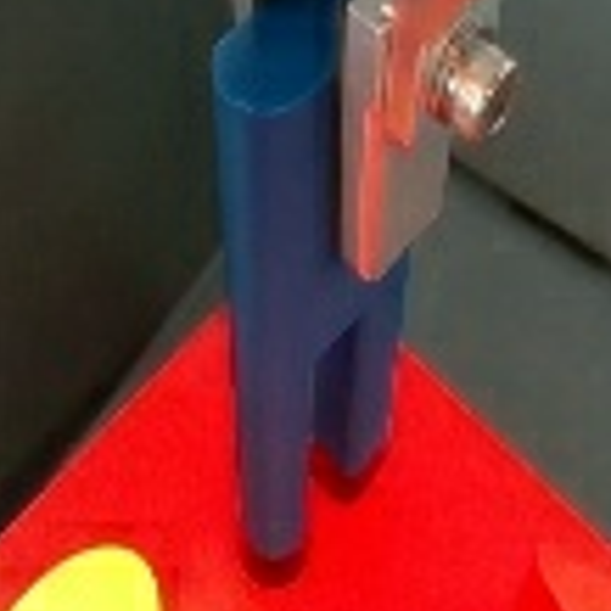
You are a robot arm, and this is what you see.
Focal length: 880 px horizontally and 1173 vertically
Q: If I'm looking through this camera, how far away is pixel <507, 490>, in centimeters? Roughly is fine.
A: 22 cm
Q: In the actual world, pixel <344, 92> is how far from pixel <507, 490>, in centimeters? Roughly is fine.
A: 12 cm
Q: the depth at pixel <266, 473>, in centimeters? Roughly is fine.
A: 18 cm
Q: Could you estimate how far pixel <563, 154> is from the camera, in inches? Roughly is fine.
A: 13 in
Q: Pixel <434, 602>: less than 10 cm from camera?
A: No
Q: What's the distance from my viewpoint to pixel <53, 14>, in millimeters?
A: 233 mm
